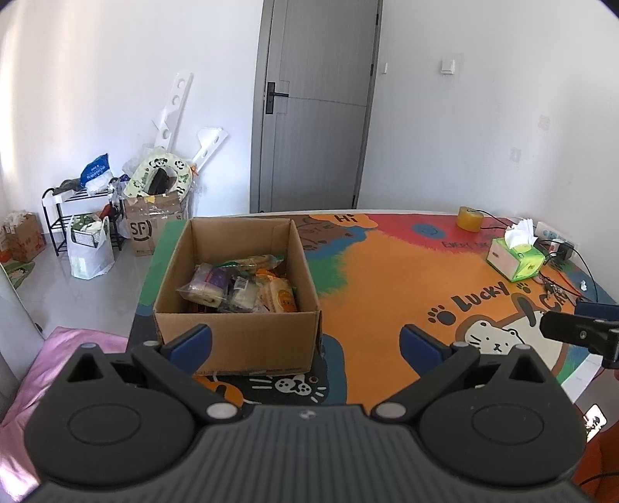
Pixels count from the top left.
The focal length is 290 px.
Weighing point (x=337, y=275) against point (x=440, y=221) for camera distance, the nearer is point (x=337, y=275).
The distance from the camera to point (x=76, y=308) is 4ft.
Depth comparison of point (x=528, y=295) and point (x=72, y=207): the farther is point (x=72, y=207).
